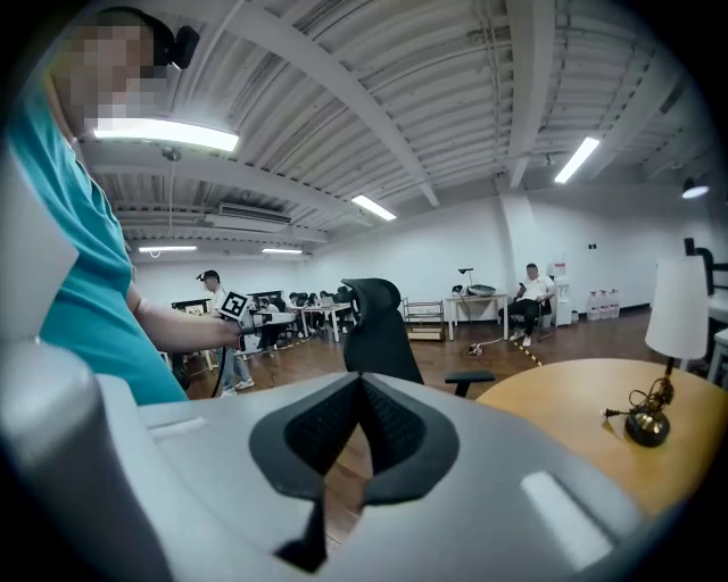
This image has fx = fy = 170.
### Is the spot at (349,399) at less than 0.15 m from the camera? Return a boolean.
True

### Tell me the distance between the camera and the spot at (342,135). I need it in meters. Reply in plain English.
Its depth is about 2.01 m.

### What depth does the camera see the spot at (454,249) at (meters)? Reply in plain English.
It's 3.46 m away.

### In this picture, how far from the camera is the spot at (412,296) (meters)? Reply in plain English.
About 4.00 m from the camera.

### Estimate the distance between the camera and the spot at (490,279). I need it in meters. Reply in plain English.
I'd estimate 3.07 m.

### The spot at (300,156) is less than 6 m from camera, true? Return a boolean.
True

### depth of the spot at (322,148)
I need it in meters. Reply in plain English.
Estimated at 2.18 m.

